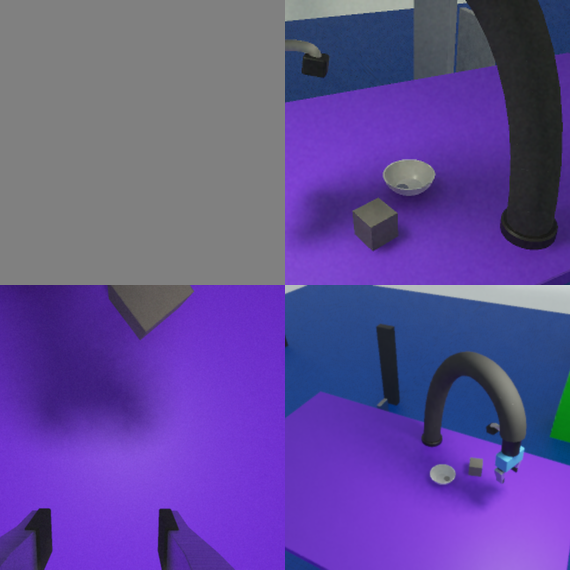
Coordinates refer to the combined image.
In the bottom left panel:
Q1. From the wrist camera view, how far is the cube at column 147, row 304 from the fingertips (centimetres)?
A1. 16.9

